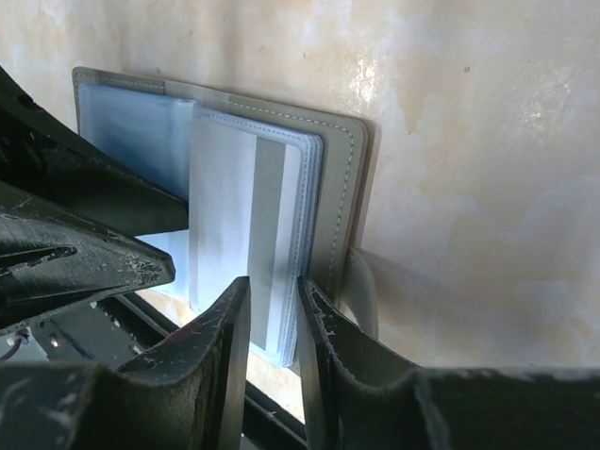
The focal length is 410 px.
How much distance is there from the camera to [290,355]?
0.533 feet

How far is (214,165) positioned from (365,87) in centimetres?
6.5

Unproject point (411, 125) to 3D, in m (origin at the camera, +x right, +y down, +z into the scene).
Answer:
(0.031, -0.028, 0.117)

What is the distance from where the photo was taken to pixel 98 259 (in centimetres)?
14.4

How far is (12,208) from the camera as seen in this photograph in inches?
5.02

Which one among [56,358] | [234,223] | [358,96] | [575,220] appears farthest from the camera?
[56,358]

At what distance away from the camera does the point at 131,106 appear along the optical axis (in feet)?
0.58

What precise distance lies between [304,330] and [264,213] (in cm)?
4.6

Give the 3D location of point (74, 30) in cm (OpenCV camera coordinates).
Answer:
(-12.9, -11.0, 22.5)

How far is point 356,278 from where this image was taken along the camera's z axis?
13.8cm

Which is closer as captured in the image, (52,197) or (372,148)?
(372,148)

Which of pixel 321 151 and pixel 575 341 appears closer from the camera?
pixel 575 341

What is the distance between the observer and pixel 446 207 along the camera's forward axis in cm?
11.6

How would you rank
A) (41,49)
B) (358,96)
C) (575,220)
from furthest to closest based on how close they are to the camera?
1. (41,49)
2. (358,96)
3. (575,220)

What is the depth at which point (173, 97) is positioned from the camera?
165mm

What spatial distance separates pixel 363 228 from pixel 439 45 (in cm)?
5.7

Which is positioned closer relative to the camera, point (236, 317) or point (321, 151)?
point (236, 317)

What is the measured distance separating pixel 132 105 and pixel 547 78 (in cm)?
15.5

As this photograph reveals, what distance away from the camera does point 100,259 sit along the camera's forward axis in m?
0.14

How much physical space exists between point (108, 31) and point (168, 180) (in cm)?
9.2

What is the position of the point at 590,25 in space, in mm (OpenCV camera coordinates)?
(61, -42, 88)

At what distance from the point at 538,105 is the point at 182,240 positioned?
0.14m

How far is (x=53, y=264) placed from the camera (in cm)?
14.5
